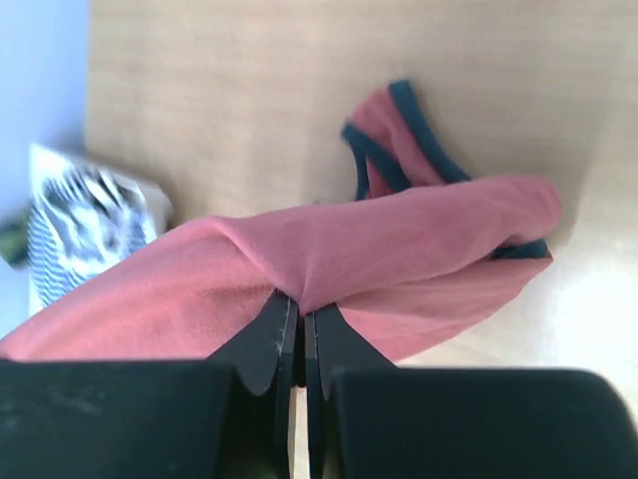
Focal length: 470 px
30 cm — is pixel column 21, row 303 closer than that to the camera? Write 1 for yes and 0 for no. 0
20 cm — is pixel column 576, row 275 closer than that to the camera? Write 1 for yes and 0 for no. 0
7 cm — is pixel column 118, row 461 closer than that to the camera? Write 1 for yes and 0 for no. 1
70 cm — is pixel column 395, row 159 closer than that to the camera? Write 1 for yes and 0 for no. 1
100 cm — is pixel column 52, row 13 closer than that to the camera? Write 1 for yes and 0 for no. 1
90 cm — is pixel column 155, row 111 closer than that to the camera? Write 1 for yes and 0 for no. 1
